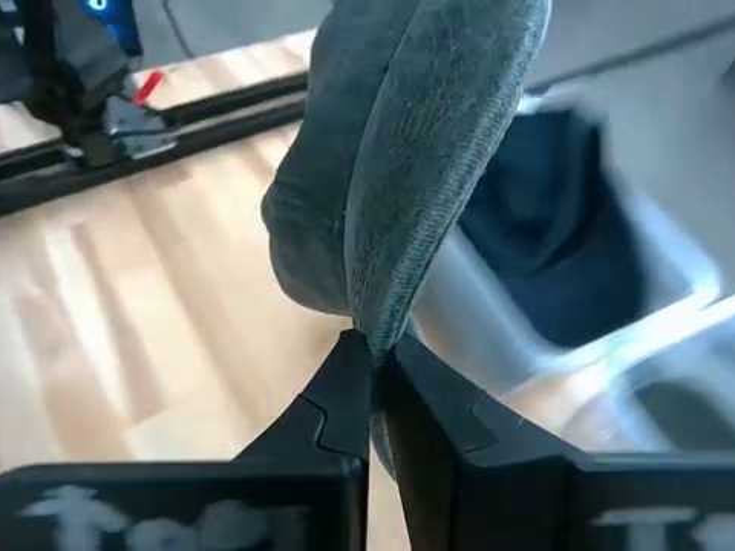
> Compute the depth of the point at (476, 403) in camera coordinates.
7.3 cm
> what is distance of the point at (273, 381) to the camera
44.4 cm
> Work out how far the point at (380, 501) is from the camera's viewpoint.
40.2 cm
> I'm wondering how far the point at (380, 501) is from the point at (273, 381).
13.5 cm
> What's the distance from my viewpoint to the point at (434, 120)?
10.6 cm
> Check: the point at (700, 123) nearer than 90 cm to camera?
No
